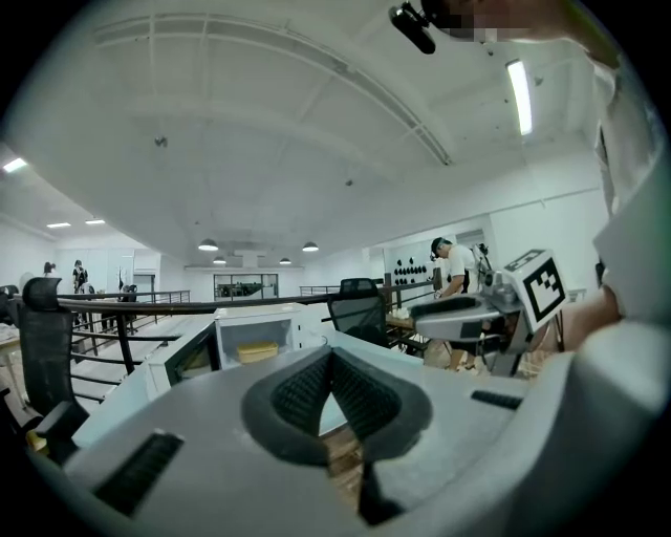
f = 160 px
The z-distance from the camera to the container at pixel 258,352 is 0.6 m.
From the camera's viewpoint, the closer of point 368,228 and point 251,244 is point 368,228.
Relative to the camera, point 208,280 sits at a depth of 5.6 m.
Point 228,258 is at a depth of 5.9 m.
